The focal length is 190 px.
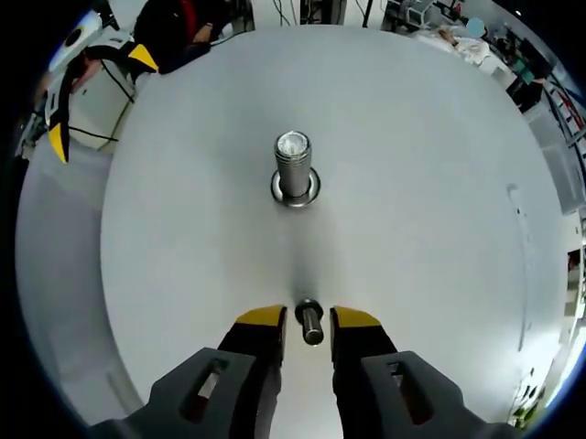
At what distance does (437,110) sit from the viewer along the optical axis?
0.191 metres

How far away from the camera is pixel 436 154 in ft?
0.561

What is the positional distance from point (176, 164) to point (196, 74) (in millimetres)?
183

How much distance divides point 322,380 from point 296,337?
0.159ft

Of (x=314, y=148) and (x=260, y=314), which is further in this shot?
(x=314, y=148)

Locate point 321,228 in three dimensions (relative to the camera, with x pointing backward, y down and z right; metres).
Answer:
(-0.151, 0.003, 0.017)

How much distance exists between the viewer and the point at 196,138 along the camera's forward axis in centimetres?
17.3

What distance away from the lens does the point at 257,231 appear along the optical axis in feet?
0.493

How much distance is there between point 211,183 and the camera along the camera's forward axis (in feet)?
0.526

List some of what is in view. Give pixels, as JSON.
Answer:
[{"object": "ring", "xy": [295, 190]}]

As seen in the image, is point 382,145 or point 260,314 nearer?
point 260,314

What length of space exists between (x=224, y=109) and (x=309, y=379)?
281 millimetres

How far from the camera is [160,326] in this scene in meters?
0.129

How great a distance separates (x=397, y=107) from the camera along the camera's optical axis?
0.611 feet

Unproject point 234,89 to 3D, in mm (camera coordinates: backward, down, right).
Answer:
(-191, -169, -81)

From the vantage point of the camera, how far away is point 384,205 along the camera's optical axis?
6.14 inches

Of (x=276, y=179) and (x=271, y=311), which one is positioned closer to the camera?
(x=271, y=311)

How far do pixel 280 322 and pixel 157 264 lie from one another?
0.446 ft
